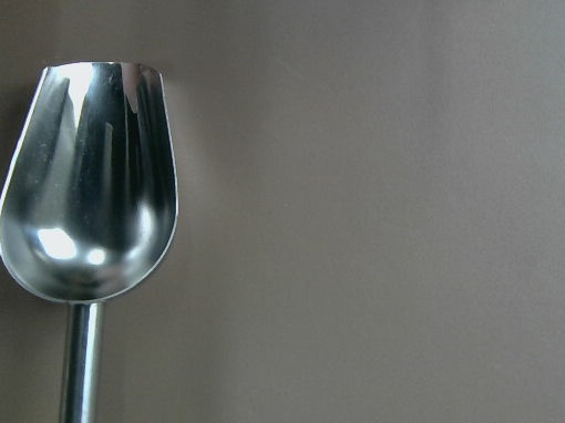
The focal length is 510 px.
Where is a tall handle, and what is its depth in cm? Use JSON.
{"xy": [85, 318], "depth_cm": 27.5}
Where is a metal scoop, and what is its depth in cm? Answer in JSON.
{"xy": [85, 222], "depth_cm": 29.9}
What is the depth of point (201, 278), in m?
0.322
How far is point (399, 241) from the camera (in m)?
0.330
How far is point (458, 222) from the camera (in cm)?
33.3
